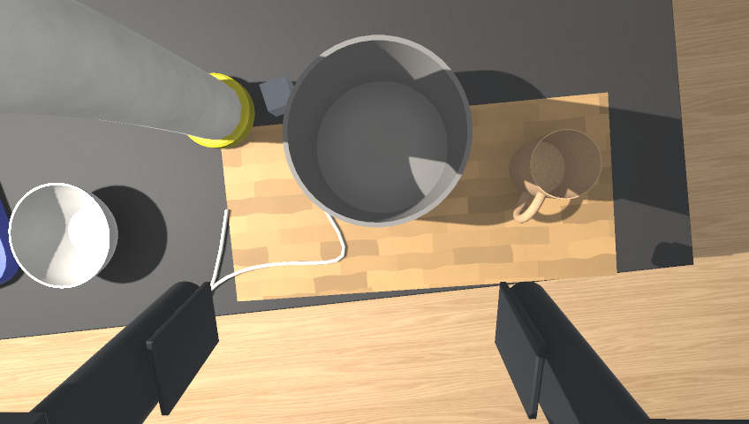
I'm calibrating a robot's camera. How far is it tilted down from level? 85°
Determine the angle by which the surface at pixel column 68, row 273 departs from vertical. 31°
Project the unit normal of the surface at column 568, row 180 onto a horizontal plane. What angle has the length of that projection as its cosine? 2°
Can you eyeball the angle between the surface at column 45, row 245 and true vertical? 35°
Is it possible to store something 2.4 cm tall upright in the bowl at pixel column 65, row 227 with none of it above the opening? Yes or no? Yes
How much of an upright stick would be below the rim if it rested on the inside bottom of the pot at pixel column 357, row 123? 13.0 cm
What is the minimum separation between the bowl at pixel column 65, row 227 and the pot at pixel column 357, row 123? 24.4 cm
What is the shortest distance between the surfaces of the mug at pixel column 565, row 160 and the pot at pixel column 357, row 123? 7.0 cm
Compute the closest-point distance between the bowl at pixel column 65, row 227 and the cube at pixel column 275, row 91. 22.4 cm
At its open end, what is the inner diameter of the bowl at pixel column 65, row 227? 11.9 cm
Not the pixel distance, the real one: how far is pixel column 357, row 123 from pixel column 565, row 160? 25.5 cm
